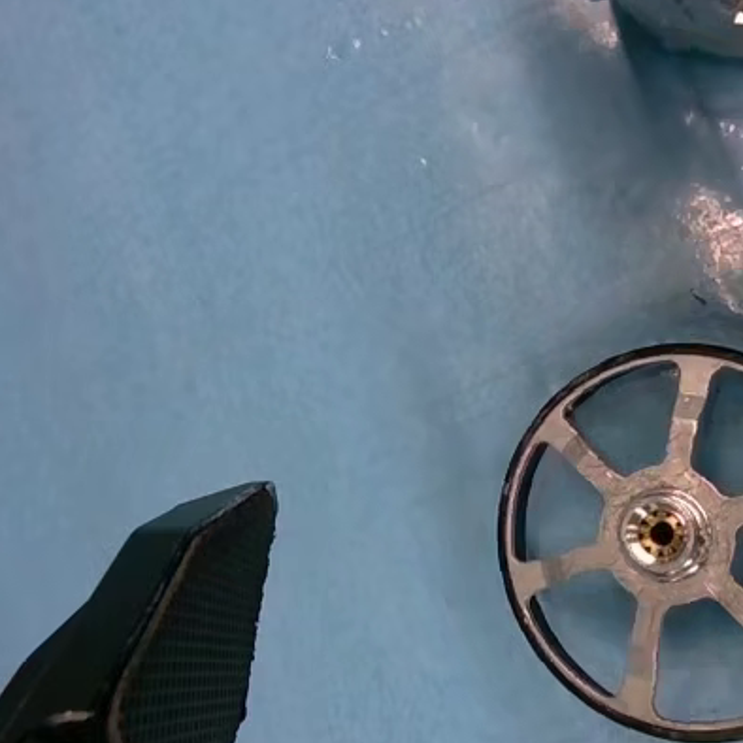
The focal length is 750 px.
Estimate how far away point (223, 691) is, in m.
0.083
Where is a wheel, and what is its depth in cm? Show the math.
Location: (664, 542)
Endpoints: (637, 728), (714, 347)
Apparent span = √((714 − 637)² + (728 − 347)²) = 389 px
Real span ≈ 8.8 cm
Depth = focal length × real span ÷ apparent span = 750 × 8.8 ÷ 389 = 17.0 cm
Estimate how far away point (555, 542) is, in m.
0.193
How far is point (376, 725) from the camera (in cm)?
21.6
